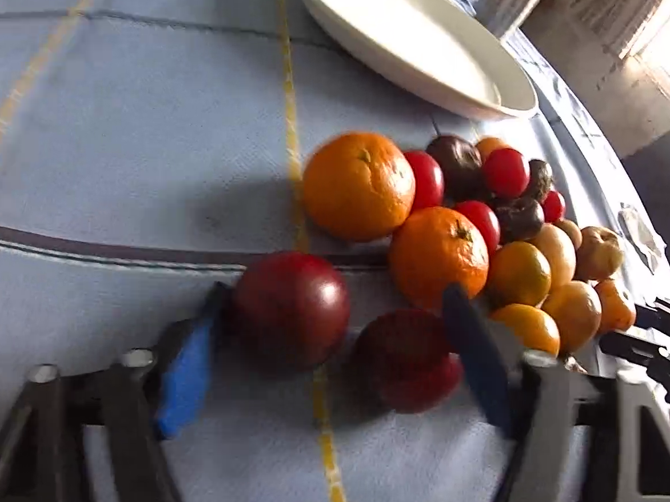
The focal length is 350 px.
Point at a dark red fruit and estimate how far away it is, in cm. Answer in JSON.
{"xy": [291, 302], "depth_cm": 9.8}
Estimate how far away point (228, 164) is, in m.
0.154
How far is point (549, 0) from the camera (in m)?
1.310
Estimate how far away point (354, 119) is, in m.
0.206
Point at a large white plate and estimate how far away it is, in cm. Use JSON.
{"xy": [405, 31], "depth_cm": 31.0}
